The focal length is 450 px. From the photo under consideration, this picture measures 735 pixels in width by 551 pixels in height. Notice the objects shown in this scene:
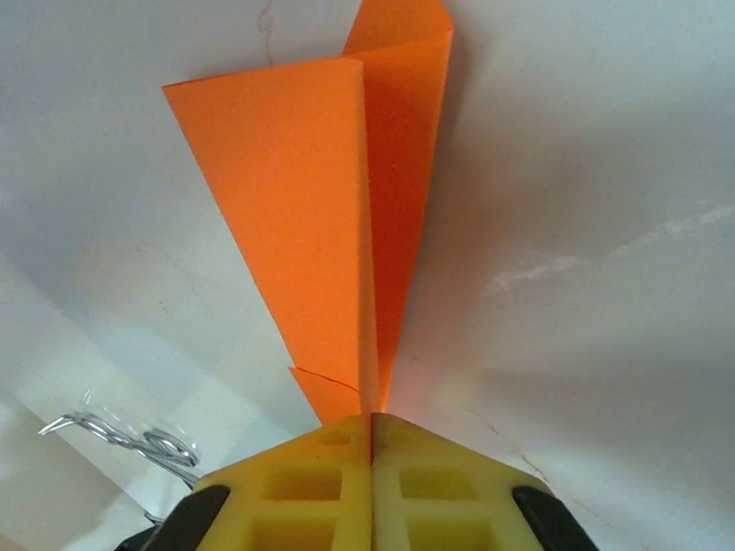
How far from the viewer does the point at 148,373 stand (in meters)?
0.273

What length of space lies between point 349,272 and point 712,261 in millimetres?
74

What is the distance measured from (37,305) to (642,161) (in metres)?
0.351

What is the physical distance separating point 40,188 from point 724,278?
0.237 meters

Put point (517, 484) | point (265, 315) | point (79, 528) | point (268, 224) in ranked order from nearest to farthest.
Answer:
point (517, 484)
point (268, 224)
point (265, 315)
point (79, 528)

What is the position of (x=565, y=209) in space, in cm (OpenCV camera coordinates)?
(4.0, -1.3, 8.9)

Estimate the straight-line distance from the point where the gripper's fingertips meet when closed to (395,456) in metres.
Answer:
0.022

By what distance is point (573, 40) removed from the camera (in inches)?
2.81

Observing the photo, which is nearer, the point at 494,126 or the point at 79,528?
the point at 494,126

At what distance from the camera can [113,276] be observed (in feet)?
0.691

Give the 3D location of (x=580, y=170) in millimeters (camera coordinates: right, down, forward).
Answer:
(40, -19, 83)

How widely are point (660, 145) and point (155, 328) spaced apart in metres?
0.221

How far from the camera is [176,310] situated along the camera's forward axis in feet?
0.658

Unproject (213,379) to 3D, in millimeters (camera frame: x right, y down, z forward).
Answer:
(-77, 53, 229)

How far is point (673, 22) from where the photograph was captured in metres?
0.065

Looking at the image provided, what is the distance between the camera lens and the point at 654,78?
7.0cm

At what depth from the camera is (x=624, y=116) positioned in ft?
0.244

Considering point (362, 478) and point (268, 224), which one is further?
point (268, 224)

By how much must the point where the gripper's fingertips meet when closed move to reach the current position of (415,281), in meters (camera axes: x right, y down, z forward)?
(0.012, -0.032, 0.026)

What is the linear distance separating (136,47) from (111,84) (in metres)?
0.020

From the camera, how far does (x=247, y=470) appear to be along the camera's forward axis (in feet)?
0.225

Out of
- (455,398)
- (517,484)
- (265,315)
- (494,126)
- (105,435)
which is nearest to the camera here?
(517,484)

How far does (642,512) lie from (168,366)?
0.224m

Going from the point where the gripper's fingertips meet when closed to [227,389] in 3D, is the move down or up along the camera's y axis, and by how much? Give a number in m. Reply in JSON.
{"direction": "down", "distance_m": 0.024}

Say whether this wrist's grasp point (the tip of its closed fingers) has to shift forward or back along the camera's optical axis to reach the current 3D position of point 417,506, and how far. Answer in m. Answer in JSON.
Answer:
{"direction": "back", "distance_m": 0.034}

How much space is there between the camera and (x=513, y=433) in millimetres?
139

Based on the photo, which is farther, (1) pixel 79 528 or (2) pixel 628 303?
(1) pixel 79 528
